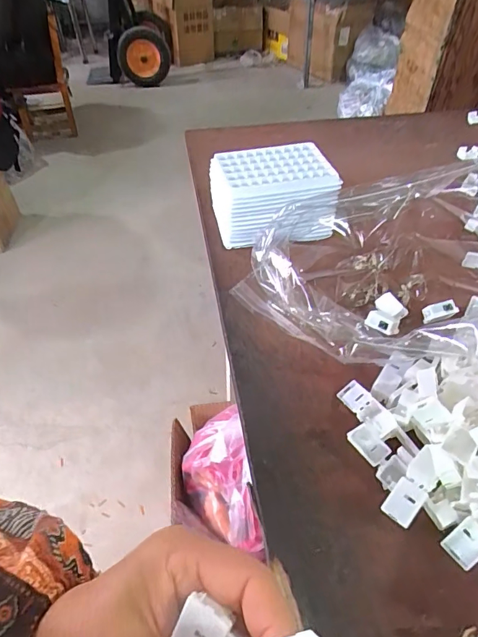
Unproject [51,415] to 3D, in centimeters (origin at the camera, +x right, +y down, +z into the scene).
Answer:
(-49.8, 25.8, 116.0)

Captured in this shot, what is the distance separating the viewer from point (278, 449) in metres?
0.327

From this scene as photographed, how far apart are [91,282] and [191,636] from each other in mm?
1530

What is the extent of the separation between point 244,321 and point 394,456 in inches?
6.82

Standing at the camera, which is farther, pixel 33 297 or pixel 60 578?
pixel 33 297

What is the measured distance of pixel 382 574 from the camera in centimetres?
27.0

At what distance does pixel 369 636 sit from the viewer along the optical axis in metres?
0.248

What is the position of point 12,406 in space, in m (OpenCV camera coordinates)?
(-0.611, 0.238, 1.178)

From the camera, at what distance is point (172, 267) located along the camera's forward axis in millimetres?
1630

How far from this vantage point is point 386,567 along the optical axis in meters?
0.272

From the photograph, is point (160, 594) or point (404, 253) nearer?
point (160, 594)

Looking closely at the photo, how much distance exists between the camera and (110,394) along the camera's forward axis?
125.7 centimetres

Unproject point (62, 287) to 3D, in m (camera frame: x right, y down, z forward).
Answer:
(-0.637, -0.113, 1.577)

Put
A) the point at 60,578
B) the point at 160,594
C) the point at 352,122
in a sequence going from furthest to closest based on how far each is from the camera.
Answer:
the point at 352,122 > the point at 60,578 > the point at 160,594

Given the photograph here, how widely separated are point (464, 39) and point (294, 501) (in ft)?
4.386

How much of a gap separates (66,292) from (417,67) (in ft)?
4.391

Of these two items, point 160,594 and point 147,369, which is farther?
point 147,369

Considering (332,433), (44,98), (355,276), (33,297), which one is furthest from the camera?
(44,98)

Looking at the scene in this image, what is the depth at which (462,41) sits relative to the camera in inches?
45.53

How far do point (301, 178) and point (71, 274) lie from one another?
52.73 inches

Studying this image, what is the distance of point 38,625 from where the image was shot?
19.2 cm

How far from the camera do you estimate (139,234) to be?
176.7 cm

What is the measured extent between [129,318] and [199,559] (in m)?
1.326
